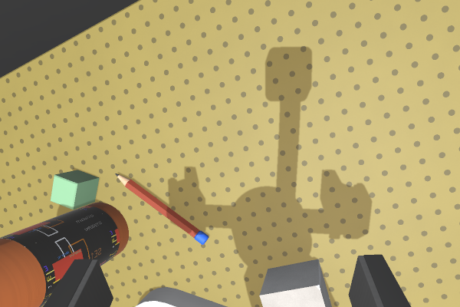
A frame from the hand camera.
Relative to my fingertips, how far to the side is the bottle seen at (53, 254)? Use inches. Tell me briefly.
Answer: Roughly 5.0 inches left for the bottle seen at (53, 254).
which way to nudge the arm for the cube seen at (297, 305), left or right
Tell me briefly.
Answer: Right, no doubt.
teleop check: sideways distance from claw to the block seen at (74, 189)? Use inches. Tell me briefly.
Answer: 5.5 inches left.
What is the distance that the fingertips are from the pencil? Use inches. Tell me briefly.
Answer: 6.7 inches in a straight line.
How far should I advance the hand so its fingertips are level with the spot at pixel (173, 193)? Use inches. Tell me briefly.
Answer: I'd say 5.9 inches.
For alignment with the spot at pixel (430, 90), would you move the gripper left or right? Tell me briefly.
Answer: Looks like right.
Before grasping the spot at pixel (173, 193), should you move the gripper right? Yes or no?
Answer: No
